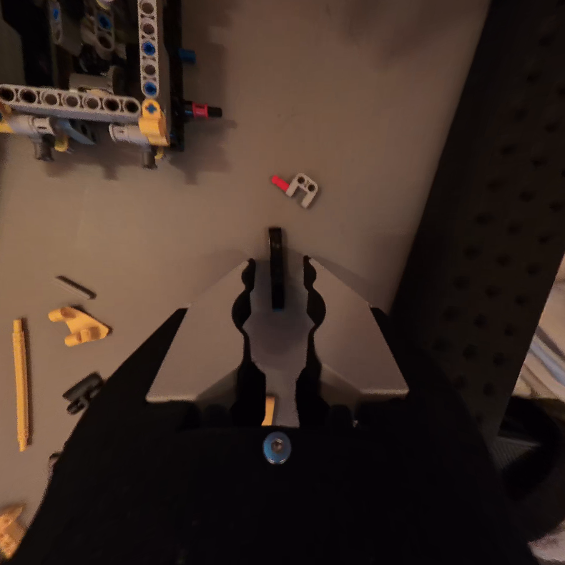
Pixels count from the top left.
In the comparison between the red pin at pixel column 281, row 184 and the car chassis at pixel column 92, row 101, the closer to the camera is the car chassis.
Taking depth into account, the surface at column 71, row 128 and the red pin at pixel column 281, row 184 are 11.0 centimetres apart.
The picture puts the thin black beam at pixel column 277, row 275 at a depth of 15.5 centimetres.
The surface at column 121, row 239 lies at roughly 14.9 centimetres from the camera.
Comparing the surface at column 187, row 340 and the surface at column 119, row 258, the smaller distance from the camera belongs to the surface at column 187, row 340.
